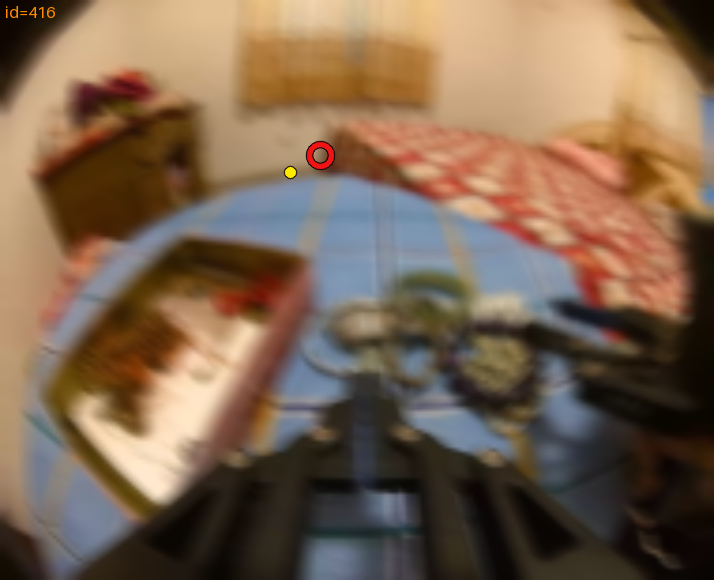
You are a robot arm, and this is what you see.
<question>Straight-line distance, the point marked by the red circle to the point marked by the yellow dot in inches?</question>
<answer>about 10.9 in</answer>
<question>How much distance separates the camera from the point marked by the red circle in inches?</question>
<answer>about 77.8 in</answer>
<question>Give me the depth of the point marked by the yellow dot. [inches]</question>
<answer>about 79.1 in</answer>
